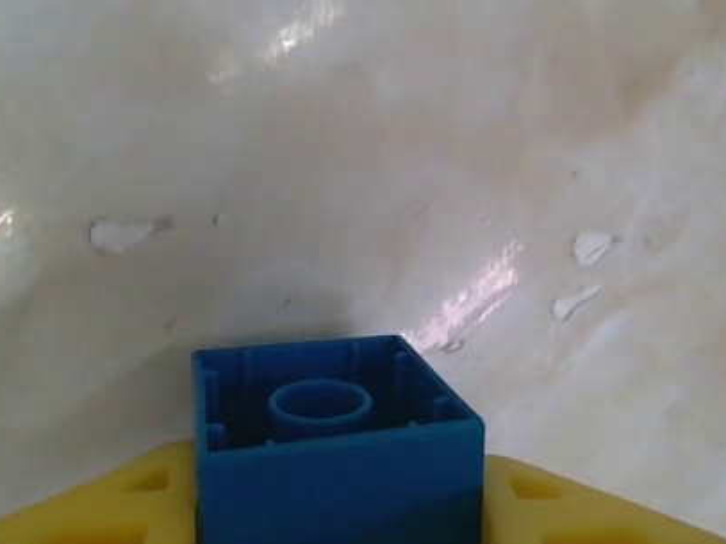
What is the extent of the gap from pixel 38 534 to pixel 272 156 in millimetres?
61

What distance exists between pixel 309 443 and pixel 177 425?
0.044 meters

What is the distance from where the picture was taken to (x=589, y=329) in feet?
0.437

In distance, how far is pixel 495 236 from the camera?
0.403 ft

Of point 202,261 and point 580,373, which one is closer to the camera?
point 202,261

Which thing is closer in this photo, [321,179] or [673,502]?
[321,179]

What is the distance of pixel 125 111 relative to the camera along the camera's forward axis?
9.9cm

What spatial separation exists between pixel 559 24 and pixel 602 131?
0.068 feet

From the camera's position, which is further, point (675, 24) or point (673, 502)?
point (673, 502)

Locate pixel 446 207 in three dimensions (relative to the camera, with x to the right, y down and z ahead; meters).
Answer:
(0.014, -0.011, 0.119)

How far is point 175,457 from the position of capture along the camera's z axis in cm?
8.8

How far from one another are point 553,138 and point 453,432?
0.066 meters

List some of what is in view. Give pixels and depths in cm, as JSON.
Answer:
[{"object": "blue brick", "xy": [334, 487], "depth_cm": 7.5}]

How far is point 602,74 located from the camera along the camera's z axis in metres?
0.124

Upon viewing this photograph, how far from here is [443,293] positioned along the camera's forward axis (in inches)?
4.79

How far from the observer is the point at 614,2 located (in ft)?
0.401

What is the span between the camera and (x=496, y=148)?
120 millimetres

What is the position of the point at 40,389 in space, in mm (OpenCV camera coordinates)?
(-48, 17, 103)
